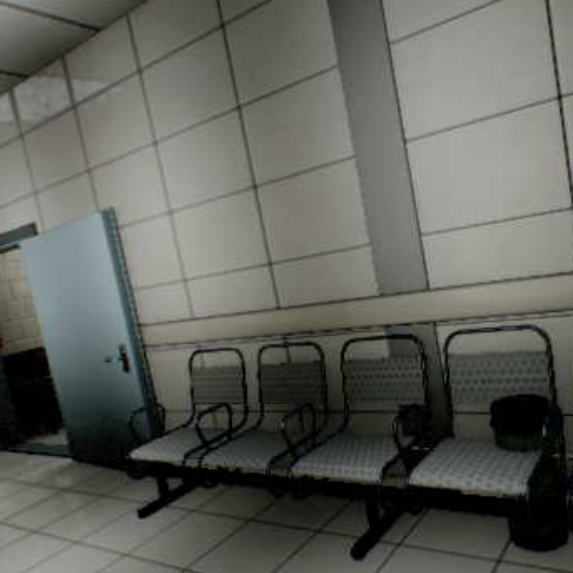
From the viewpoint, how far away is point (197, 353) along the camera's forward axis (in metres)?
3.91

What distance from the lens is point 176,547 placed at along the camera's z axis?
3.06 m

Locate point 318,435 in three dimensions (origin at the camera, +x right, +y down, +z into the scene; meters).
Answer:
(0.20, 0.87, 3.08)

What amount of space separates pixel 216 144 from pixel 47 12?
1.36 metres

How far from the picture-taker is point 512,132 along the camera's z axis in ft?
7.87

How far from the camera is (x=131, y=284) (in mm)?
4104

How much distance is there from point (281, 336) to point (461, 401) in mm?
1286

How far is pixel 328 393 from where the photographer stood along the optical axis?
3305 mm

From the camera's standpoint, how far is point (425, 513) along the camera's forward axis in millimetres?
2756

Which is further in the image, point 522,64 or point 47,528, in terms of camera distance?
point 47,528

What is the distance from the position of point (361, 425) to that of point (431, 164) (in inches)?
62.0

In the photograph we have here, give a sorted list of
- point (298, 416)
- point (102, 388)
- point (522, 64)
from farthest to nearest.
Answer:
point (102, 388) → point (298, 416) → point (522, 64)

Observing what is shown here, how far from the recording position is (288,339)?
3.44 metres

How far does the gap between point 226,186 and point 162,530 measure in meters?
2.18

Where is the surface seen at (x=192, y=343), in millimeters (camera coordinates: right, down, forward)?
(-641, 415, 3938)

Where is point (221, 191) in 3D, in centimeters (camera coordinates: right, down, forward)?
(-40, -61, 361)

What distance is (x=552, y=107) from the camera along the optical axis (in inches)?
89.5

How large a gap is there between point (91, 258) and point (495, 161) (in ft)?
10.0

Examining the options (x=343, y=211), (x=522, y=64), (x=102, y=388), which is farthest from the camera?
(x=102, y=388)

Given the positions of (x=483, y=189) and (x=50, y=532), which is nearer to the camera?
(x=483, y=189)

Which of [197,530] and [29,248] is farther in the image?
[29,248]

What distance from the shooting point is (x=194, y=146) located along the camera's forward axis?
3698 mm

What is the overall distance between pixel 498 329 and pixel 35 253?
3.97 meters
